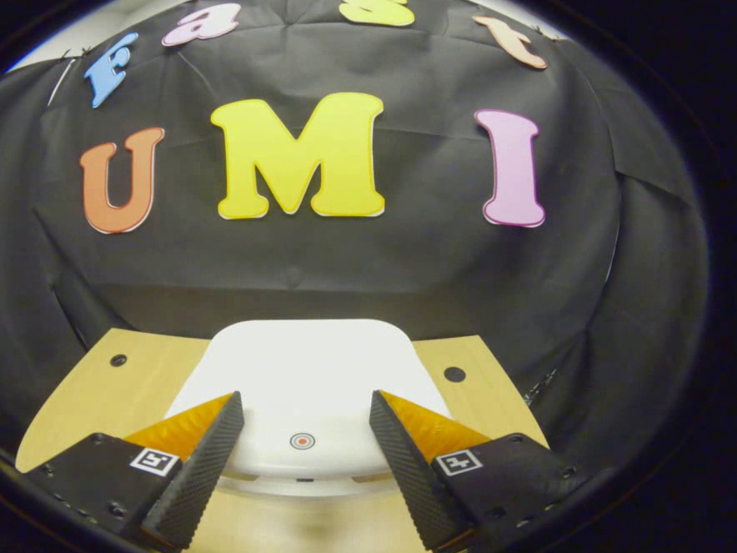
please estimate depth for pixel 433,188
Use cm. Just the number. 49.4
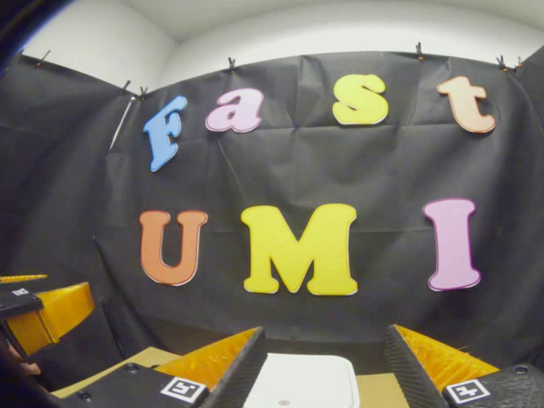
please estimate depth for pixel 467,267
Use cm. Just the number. 50.0
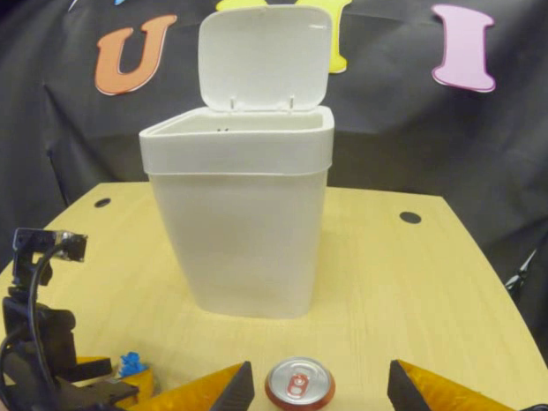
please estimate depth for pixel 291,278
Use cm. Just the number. 33.4
